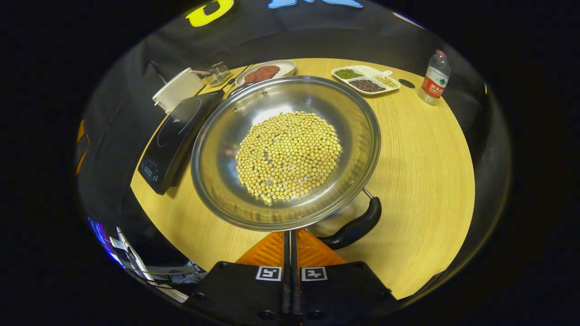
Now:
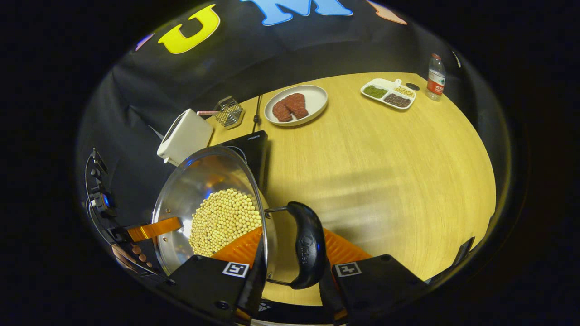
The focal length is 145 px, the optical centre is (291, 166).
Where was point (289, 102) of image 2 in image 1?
[260, 71]
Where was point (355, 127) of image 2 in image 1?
hidden
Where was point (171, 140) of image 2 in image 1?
[164, 89]
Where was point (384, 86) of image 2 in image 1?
[365, 72]
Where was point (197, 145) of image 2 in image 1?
[184, 95]
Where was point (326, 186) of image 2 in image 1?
hidden
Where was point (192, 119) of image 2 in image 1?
[187, 76]
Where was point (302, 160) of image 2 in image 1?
hidden
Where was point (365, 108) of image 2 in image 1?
hidden
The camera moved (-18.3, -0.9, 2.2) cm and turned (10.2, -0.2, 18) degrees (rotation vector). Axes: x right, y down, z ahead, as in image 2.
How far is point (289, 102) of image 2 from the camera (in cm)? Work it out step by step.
Match in image 1: (260, 71)
Lens distortion: too large to triangulate
Depth ~ 40.0 cm
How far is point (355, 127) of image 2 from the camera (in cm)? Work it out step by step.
Match in image 1: hidden, so can't triangulate
Depth ~ 30.8 cm
